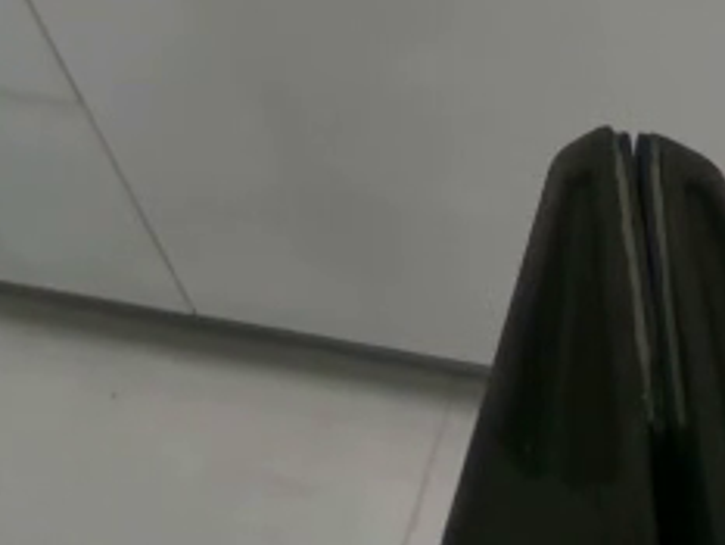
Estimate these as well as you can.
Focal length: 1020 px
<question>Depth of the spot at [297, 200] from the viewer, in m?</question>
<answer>0.64 m</answer>
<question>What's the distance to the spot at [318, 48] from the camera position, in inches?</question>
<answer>21 in</answer>
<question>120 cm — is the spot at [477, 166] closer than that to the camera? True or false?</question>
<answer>true</answer>
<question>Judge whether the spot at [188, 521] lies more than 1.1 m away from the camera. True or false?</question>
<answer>false</answer>
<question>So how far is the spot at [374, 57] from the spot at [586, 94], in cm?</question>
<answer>11 cm</answer>
